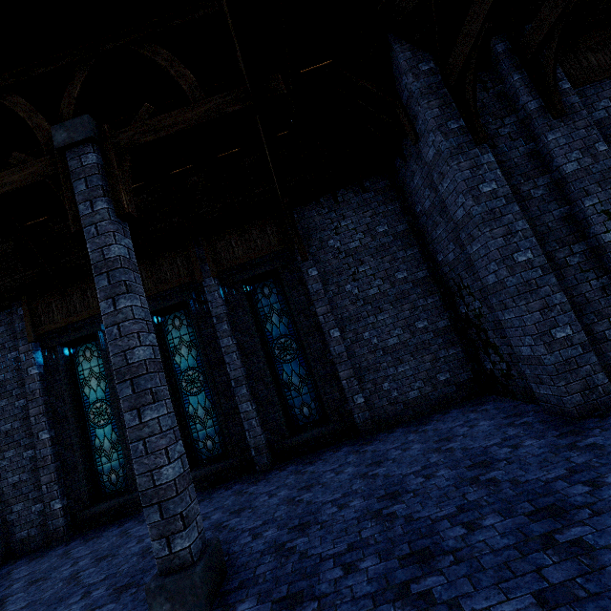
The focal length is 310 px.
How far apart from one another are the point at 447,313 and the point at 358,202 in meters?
4.27

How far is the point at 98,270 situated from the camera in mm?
4539

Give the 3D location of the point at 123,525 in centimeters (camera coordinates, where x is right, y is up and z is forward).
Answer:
(-477, -577, 801)

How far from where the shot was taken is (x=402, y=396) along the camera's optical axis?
8.50 m

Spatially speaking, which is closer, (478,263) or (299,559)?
(299,559)

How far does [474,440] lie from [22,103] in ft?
33.5

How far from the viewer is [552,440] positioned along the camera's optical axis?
4.80 meters

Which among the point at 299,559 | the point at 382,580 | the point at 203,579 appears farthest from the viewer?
the point at 299,559

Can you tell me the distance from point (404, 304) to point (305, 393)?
3.95 meters

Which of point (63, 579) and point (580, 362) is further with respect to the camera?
point (63, 579)

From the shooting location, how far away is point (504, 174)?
6.24 m

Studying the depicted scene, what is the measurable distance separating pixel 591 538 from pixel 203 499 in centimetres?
778

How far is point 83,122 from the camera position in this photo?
489cm

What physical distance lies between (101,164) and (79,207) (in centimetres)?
82

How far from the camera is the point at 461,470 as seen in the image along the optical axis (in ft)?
16.0

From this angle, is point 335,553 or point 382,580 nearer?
point 382,580

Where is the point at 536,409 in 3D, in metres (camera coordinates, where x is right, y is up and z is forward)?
(4.70, -2.11, 6.23)

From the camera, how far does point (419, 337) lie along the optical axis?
873cm

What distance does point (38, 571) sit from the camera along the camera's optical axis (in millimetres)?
6875

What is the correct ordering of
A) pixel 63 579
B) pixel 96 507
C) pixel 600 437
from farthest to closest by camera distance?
pixel 96 507
pixel 63 579
pixel 600 437

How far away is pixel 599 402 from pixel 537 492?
104 inches

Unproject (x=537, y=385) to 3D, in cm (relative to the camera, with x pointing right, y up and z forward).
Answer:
(440, -151, 578)

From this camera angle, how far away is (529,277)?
5.58 meters
